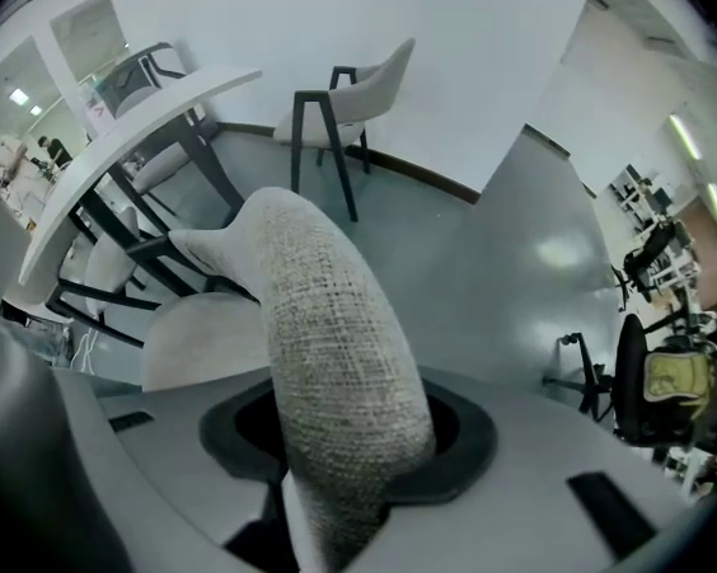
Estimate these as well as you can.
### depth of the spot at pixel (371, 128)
952 mm

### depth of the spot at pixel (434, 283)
914 mm

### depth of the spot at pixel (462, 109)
656 mm

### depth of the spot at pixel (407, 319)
850 mm

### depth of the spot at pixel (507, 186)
1244 mm

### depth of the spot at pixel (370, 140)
1024 mm

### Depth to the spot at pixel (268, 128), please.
1200 mm

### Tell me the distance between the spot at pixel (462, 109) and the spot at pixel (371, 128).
533 mm

